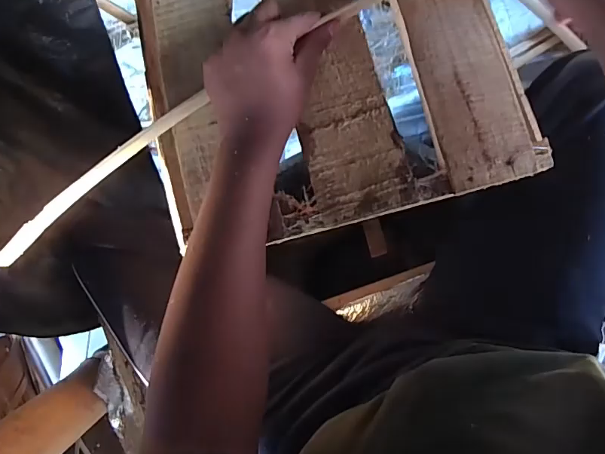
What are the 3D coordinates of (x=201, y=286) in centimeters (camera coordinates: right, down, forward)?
(-7.1, 4.2, 32.1)

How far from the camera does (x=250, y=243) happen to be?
0.340m

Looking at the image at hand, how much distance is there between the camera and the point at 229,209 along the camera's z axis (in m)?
0.338

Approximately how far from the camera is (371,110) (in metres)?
0.393

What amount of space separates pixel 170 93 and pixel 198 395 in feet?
0.866

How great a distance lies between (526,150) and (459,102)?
0.075 meters

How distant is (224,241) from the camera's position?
1.093ft

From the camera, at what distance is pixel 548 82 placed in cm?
52.0

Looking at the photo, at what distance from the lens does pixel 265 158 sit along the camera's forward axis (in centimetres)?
35.1

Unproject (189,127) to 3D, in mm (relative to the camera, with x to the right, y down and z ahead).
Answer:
(-103, -88, 403)

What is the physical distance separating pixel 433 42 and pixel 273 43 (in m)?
0.155

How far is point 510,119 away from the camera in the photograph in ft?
1.236

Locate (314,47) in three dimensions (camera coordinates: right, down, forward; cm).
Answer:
(0.8, -15.1, 37.1)

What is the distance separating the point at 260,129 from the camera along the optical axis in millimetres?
347

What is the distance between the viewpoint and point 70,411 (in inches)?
20.82
